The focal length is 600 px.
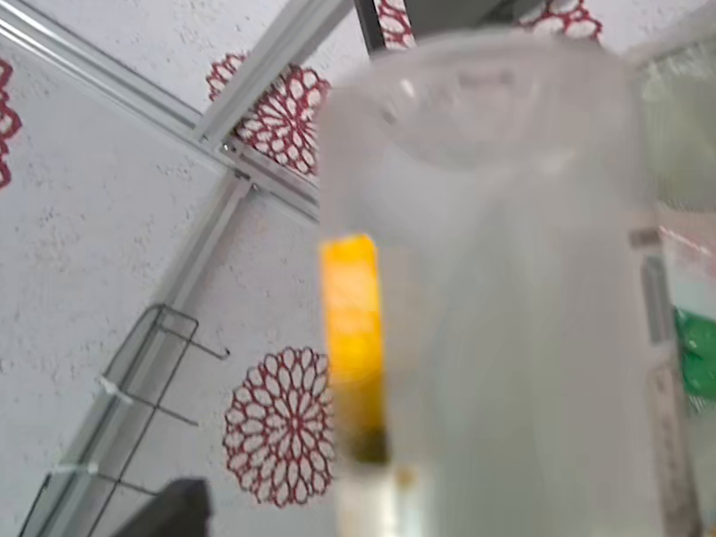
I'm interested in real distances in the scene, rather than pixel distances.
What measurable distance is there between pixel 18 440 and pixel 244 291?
0.816 ft

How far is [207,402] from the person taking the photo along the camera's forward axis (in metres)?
0.746

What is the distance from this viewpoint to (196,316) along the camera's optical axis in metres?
0.752

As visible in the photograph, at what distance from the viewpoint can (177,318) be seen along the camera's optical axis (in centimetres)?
72.3

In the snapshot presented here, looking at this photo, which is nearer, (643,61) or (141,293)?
(643,61)

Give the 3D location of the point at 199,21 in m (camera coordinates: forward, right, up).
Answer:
(0.608, -0.153, 0.233)

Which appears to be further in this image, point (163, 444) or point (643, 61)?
point (163, 444)

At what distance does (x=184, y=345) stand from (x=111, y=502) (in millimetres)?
149

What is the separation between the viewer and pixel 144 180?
750mm

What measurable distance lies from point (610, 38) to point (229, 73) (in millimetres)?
410

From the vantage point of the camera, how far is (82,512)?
0.655 metres

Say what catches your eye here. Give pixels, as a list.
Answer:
- clear orange-labelled bottle (510, 304)

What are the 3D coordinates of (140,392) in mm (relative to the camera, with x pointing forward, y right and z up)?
(693, -214, -113)

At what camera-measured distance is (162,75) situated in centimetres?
71.7

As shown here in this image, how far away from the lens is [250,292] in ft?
2.584

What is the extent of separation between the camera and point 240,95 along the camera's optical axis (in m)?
0.642

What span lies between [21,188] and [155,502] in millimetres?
686
